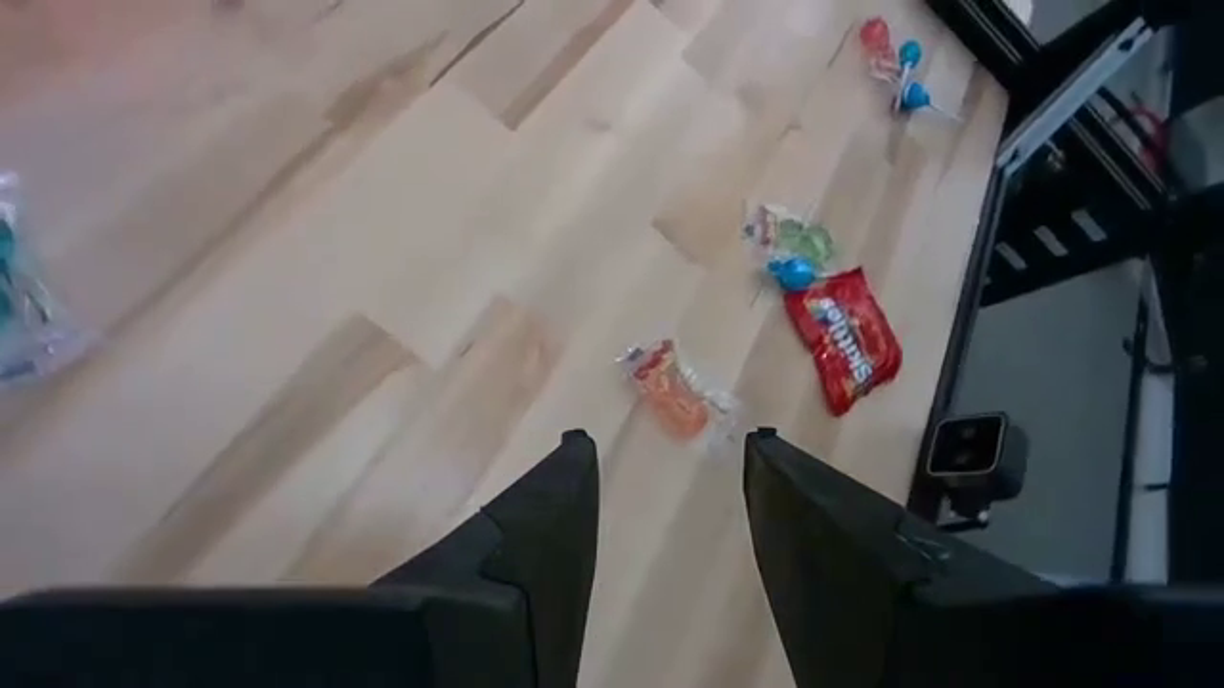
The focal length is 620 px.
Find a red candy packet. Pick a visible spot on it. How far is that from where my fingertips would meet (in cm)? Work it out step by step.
Where the fingertips would meet: pixel (674, 458), depth ≈ 11.0 cm
Red candy packet: pixel (834, 312), depth ≈ 38.1 cm
Forward = object depth - fingertip depth = 38.1 - 11.0 = 27.1 cm
Right of the fingertips ≈ 12.4 cm
Down from the fingertips ≈ -4.2 cm
Distance = √(forward² + right² + down²) = √(27.1² + 12.4² + (-4.2)²) = 30.1 cm
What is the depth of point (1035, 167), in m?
0.636
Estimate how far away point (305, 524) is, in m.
0.231
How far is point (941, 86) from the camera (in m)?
0.543
